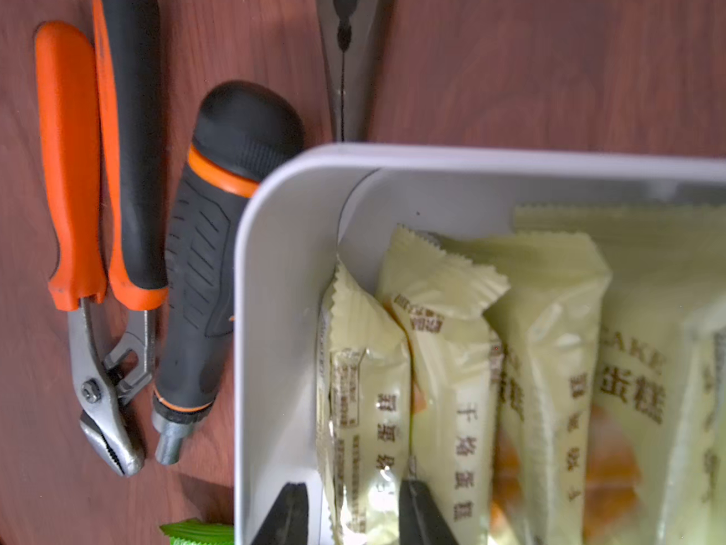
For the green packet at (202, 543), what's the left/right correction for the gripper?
Left: 7.2 cm.

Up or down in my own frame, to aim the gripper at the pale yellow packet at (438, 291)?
Up.

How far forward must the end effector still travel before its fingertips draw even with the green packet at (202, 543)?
4.1 cm.

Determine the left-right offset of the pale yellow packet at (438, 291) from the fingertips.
Right: 1.8 cm.

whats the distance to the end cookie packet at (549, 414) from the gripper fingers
5.1 cm.

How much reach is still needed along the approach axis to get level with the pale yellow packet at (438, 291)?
1.8 cm.

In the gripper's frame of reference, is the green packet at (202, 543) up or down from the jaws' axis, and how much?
Down: 8.1 cm.

